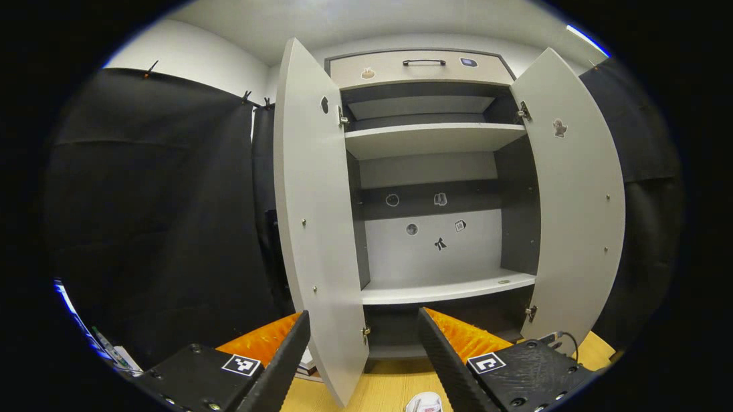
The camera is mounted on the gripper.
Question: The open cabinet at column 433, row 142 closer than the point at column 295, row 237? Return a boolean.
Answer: False

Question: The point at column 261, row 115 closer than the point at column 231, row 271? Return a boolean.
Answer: False

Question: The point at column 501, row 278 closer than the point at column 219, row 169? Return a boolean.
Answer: True

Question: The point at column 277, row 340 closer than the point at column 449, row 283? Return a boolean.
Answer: True

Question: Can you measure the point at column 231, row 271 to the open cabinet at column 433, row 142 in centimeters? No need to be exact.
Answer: 100

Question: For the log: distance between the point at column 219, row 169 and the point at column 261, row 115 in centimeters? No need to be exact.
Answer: 51

